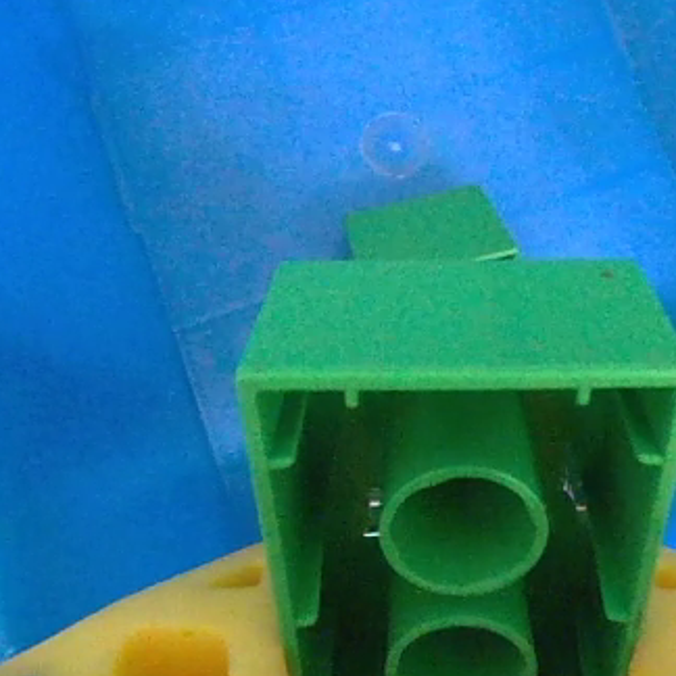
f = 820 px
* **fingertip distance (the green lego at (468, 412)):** 0.03 meters.
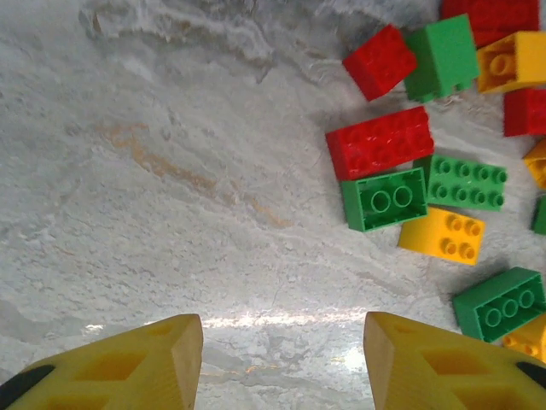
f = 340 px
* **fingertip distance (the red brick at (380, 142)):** 0.15 meters.
